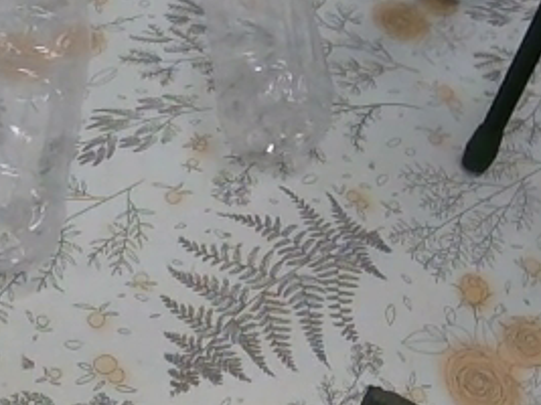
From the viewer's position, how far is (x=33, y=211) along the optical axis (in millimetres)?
402

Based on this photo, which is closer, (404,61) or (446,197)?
(446,197)

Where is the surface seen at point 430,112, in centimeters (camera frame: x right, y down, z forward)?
(9.8, -5.5, 53.4)

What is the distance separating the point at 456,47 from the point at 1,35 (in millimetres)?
302

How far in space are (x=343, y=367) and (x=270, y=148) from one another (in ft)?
0.456

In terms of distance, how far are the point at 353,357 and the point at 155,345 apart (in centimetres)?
10.3

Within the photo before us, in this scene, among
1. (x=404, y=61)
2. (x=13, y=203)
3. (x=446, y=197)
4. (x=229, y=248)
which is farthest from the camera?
(x=404, y=61)

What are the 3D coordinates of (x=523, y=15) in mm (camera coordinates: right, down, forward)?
(175, -129, 620)

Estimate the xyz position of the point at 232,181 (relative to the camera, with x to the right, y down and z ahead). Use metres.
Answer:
(-0.022, -0.011, 0.455)

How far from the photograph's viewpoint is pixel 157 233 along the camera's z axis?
420 mm

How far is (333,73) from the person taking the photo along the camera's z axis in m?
0.531

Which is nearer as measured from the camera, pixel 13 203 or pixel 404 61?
pixel 13 203

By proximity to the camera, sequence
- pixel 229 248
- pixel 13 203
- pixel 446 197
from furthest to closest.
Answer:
pixel 446 197 → pixel 229 248 → pixel 13 203

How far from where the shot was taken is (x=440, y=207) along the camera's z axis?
489 mm

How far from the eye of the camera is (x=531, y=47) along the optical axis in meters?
0.476

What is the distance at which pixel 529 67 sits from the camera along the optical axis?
48.0 cm

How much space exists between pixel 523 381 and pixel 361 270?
0.333 feet

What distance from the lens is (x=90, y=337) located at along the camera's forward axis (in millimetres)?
373

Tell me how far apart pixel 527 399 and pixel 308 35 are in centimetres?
26.0

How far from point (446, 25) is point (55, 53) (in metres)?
0.272

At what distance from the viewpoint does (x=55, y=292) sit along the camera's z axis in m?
0.381

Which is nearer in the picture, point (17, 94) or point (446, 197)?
point (17, 94)

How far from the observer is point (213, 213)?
0.438m
